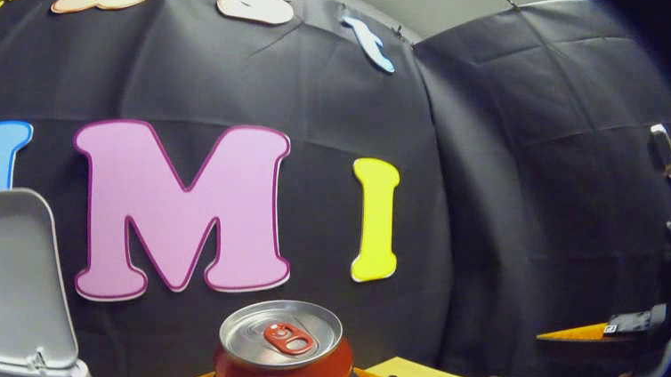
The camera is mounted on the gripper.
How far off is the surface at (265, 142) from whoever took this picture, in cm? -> 47.5 centimetres
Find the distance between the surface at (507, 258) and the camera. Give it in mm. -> 673 millimetres
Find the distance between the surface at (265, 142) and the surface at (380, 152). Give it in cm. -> 28.6 centimetres
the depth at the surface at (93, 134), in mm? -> 311 millimetres
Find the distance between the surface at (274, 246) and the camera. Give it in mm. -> 464 millimetres
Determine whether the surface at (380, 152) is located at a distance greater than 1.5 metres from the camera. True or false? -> False
